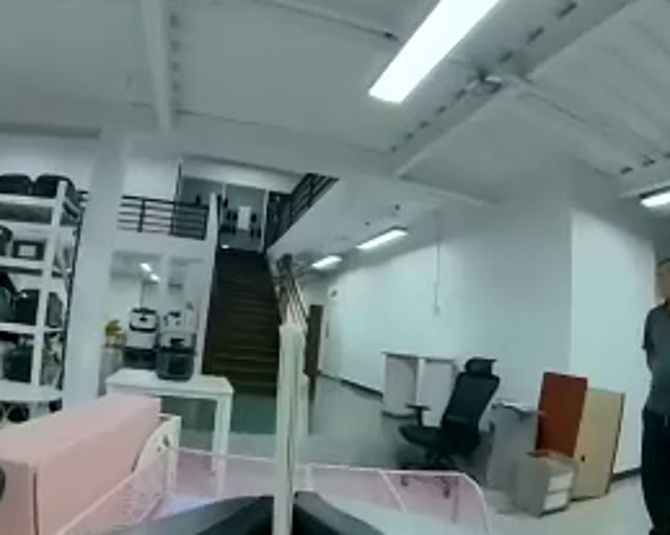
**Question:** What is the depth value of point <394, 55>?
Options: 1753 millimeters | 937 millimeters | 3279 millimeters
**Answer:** 1753 millimeters

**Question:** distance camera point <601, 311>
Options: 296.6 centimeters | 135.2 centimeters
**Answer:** 296.6 centimeters

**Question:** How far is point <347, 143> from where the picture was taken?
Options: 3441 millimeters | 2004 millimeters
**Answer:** 3441 millimeters

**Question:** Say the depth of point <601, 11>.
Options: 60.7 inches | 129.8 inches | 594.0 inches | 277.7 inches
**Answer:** 60.7 inches

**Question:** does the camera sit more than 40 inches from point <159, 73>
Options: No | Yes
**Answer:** Yes

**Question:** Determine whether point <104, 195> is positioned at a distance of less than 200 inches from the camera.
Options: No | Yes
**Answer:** Yes

